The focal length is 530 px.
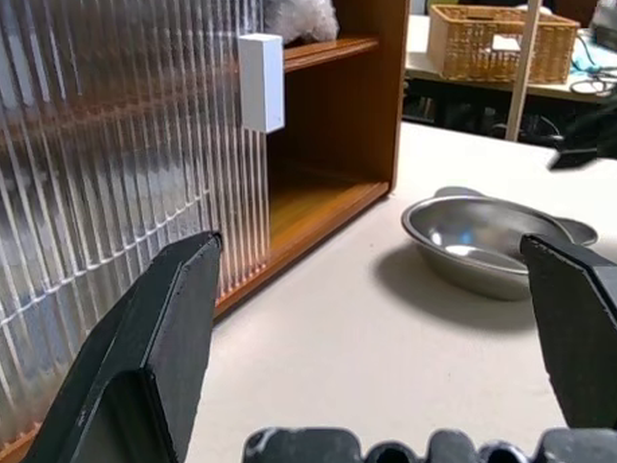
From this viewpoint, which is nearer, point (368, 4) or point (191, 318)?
point (191, 318)

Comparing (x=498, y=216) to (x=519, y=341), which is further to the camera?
(x=498, y=216)

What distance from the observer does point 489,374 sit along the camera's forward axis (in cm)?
33.1

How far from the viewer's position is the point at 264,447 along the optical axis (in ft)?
0.206

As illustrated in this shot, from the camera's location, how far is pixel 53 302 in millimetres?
266

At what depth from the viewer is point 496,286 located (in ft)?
1.280

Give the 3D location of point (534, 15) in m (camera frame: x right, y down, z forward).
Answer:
(0.432, -0.414, 0.978)

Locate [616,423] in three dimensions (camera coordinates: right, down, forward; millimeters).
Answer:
(44, 27, 73)

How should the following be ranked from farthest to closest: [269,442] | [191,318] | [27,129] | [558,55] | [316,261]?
1. [558,55]
2. [316,261]
3. [27,129]
4. [191,318]
5. [269,442]

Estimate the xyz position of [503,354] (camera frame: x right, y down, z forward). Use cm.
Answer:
(13.0, 8.2, 34.7)

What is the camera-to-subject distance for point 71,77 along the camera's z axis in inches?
9.74

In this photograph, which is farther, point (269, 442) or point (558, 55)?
point (558, 55)

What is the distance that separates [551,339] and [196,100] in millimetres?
262

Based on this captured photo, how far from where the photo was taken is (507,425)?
0.295m

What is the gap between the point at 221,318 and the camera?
1.277 ft

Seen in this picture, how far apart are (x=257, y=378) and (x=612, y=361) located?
0.279 metres

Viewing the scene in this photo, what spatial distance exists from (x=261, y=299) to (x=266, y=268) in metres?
0.024

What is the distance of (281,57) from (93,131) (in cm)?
13.0

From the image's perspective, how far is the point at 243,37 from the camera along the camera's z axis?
1.057 ft

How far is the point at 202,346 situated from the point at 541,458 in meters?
0.059

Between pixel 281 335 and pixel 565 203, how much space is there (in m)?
0.329

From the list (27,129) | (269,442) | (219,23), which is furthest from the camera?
(219,23)

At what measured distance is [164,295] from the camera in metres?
0.082
